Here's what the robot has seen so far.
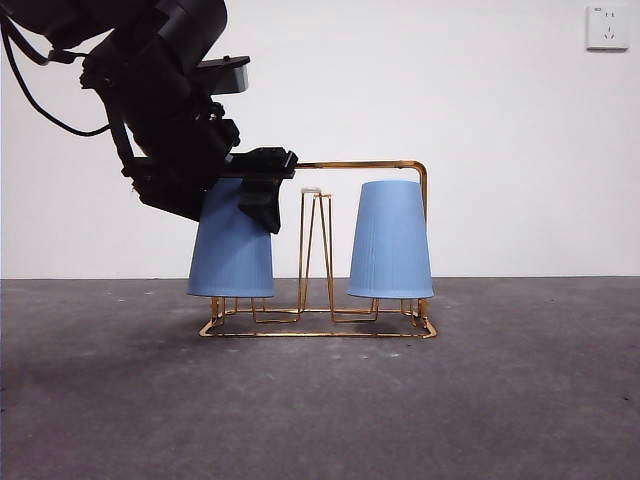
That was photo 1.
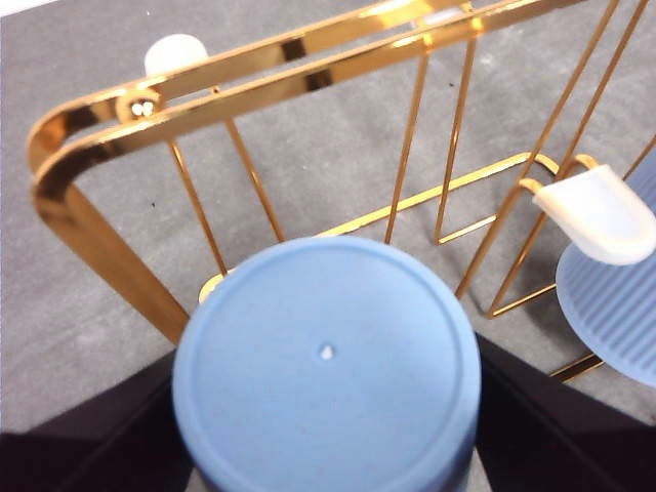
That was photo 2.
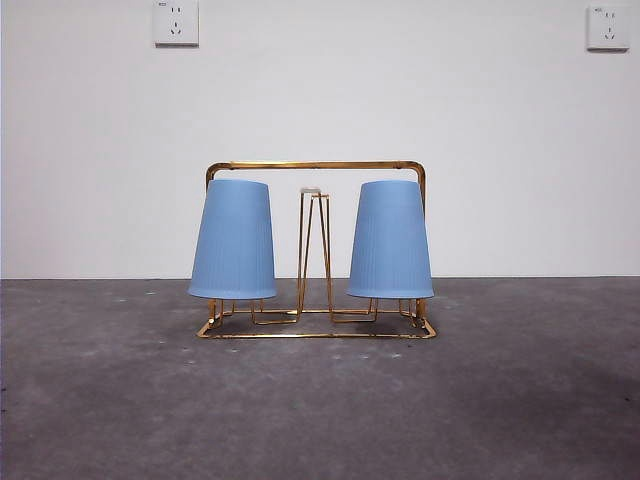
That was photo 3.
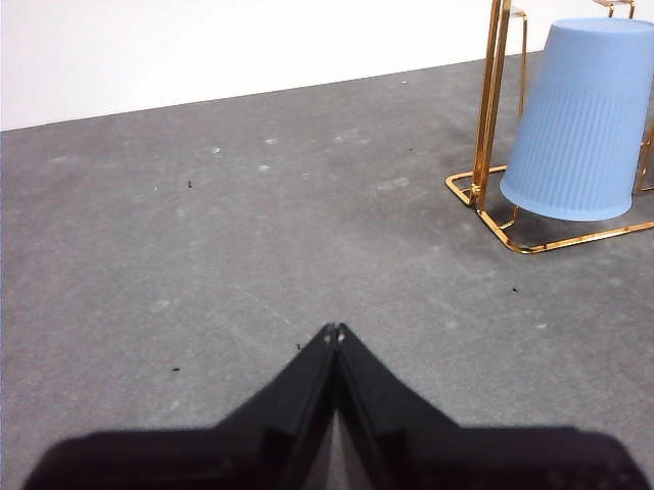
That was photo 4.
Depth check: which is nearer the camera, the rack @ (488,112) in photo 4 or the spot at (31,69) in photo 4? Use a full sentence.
Weighing the rack @ (488,112) in photo 4 against the spot at (31,69) in photo 4 for camera distance, the nearer is the rack @ (488,112) in photo 4.
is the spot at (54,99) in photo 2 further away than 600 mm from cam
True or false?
False.
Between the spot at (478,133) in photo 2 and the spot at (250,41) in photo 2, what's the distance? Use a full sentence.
The Euclidean distance from the spot at (478,133) in photo 2 to the spot at (250,41) in photo 2 measures 212 mm.
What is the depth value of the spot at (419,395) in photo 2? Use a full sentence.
The spot at (419,395) in photo 2 is at a depth of 82 mm.
